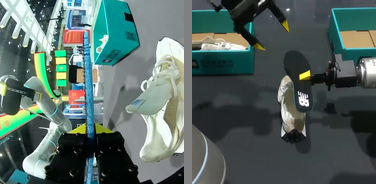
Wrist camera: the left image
* **the point at 10,85 rearward offset from the tongue @ 143,104 (meters):** 0.08
* **true distance the point at 122,125 to the tongue @ 143,104 (meters):** 0.43
* **nearest to cam (the point at 136,155|the point at 41,40):** point at 136,155
* **distance camera to the point at 122,125 (meters):** 0.50
* **the point at 69,89 z distance from camera (meters):** 7.49
